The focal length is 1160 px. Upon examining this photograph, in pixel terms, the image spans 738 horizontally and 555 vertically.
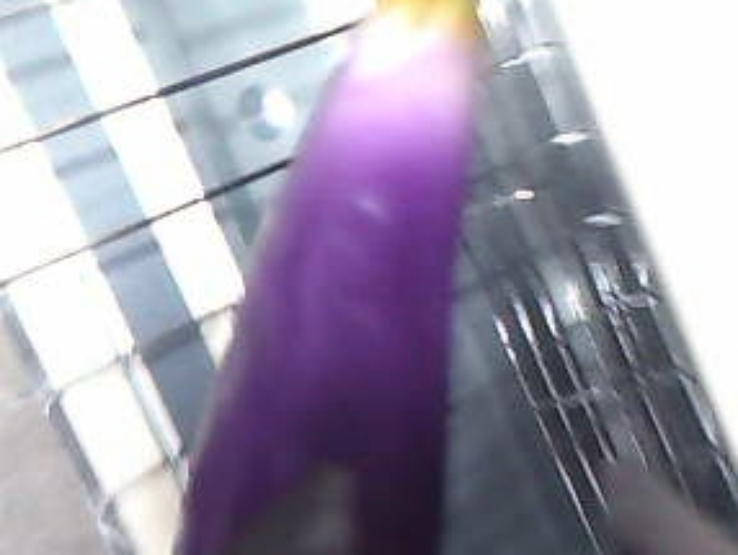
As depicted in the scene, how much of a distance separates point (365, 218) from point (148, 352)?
8.11 inches

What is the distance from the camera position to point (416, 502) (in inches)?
4.70

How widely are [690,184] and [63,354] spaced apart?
18.6cm

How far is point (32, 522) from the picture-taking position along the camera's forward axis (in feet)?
0.987

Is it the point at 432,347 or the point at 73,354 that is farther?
the point at 73,354

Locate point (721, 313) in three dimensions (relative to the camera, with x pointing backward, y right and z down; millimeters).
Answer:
(-183, 57, 6)

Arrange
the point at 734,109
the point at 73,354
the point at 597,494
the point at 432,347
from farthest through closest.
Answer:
the point at 597,494
the point at 73,354
the point at 734,109
the point at 432,347

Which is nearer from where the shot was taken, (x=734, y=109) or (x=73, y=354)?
(x=734, y=109)

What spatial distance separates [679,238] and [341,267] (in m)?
0.077

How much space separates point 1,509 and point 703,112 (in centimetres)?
20.4

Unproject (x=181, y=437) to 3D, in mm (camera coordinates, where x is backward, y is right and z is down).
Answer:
(-324, -50, 43)

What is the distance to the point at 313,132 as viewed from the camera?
13.7 centimetres

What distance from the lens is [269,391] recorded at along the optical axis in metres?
0.121

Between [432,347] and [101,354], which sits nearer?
[432,347]

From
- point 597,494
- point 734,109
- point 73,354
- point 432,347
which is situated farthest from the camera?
point 597,494

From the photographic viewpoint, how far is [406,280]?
123 mm

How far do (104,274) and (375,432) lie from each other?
209 millimetres

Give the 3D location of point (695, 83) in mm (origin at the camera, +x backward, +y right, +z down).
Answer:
(-172, 49, -29)

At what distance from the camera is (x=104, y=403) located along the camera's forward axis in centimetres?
31.3

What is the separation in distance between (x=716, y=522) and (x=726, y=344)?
7.36 inches

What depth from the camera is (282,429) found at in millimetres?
119

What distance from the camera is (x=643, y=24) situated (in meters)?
0.172

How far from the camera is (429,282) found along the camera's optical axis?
0.407 feet
